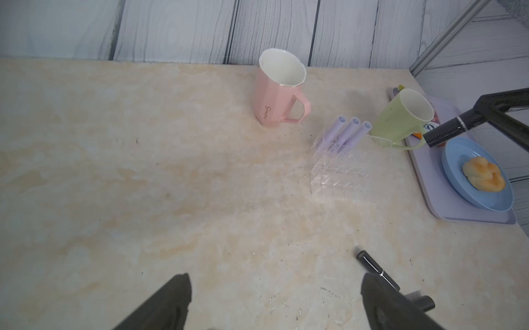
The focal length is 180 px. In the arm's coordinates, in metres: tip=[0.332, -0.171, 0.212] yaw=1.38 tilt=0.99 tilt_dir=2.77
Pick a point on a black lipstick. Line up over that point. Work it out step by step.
Black lipstick: at (452, 129)
Spot straight below the gripper: (234, 280)
Offset right in the image ≈ 0.227 m
Offset up in the image ≈ 0.148 m
Image right, in the arm's axes = (cos(yaw), sin(yaw)) = (cos(1.38), sin(1.38)) = (0.190, 0.982)
Image up, in the arm's axes = (-sin(yaw), cos(yaw)) = (-0.982, 0.190)
Move = offset right · image right + offset up · image up = 0.227 · (0.190, 0.982) + 0.148 · (-0.982, 0.190) = (-0.102, 0.251) m
Target = tip + move = (0.332, -0.171) + (-0.102, 0.251) = (0.230, 0.080) m
Length of the move = √((-0.102)² + 0.251²) = 0.271 m
Lined up to begin with (within 0.02 m)? 0.271 ≥ 0.02, so no
